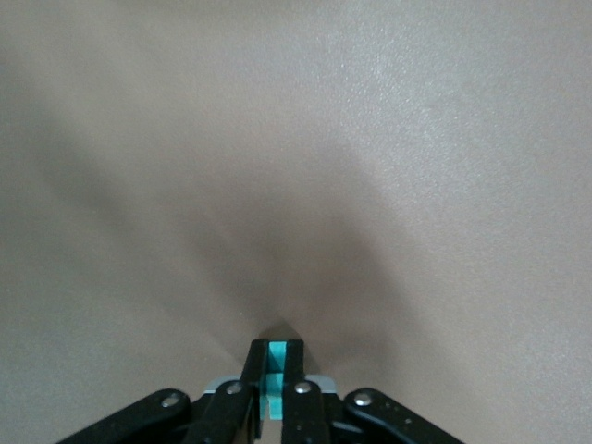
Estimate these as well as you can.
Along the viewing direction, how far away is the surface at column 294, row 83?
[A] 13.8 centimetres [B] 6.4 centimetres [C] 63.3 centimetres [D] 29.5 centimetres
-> A
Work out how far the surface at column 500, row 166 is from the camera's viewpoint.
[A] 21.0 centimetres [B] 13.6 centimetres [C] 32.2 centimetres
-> B
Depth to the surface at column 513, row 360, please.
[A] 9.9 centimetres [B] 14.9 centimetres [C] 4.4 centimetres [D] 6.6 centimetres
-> B
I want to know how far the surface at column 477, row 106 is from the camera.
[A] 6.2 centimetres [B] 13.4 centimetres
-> B
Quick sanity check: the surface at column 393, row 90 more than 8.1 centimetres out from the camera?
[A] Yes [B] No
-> A
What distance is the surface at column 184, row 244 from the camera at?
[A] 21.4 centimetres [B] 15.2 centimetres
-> B
